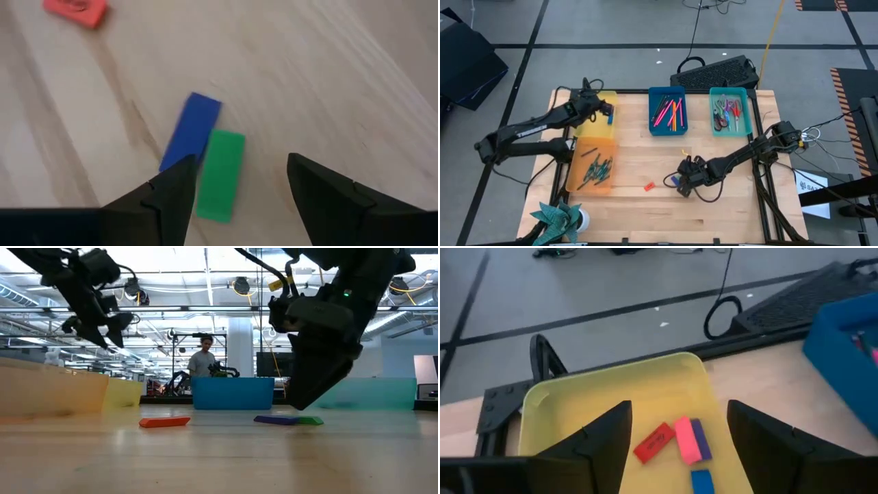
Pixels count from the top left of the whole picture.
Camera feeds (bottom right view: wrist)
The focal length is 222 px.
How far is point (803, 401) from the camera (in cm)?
27.8
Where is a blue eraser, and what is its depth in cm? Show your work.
Position in the image: (701, 481)
Endpoints: (692, 483), (712, 481)
Apparent size = √((712 - 692)² + (483 - 481)²) = 20 px
Real size ≈ 2.0 cm
Distance from the camera = focal length · real size / apparent size = 222 · 2.0 / 20 = 22.2 cm
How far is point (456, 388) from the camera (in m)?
1.305
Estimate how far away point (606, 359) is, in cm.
138.3
